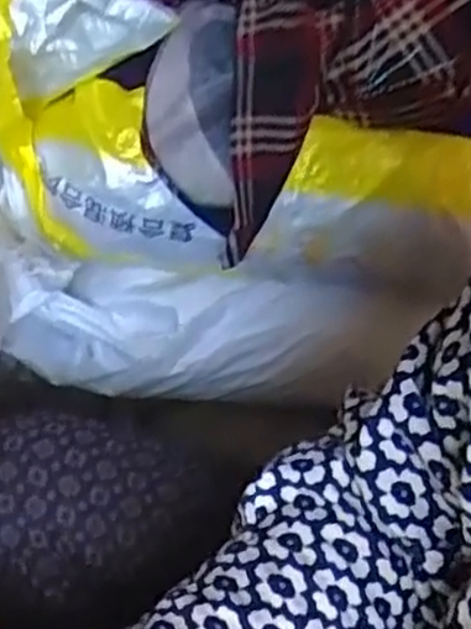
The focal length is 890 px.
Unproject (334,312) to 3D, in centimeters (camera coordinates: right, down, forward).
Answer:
(7.3, -0.1, 67.1)

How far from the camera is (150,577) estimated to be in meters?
0.465

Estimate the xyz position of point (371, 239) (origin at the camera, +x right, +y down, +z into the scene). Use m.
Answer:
(0.088, -0.048, 0.592)

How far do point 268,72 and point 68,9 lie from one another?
11.8 centimetres

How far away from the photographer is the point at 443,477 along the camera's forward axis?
0.333 m

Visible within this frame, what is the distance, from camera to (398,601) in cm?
36.3

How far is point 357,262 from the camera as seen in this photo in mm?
601

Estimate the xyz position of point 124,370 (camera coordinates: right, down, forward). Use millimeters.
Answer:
(-84, 42, 662)

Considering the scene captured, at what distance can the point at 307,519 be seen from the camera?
1.204 ft

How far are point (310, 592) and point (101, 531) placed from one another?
0.449 ft

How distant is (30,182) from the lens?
0.611 m

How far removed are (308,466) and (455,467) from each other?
68mm

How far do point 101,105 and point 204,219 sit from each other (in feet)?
0.307

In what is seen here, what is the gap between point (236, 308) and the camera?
65.4 cm

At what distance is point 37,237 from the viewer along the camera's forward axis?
1.998 feet

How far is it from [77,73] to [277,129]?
129 mm

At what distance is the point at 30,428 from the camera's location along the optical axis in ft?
1.528
